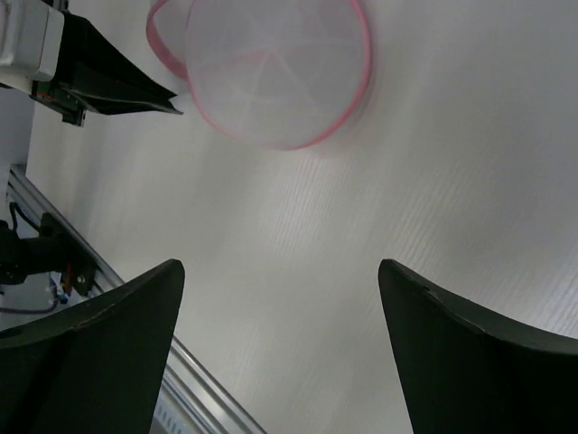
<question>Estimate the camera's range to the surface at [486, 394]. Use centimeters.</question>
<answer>about 7.1 centimeters</answer>
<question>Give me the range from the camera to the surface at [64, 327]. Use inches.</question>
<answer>about 3.1 inches</answer>
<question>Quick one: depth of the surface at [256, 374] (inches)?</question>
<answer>about 15.3 inches</answer>
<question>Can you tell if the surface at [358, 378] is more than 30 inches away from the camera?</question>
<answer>no</answer>
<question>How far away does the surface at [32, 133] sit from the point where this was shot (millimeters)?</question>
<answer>about 704 millimeters</answer>
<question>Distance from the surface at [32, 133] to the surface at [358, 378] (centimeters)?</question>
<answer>about 76.6 centimeters</answer>
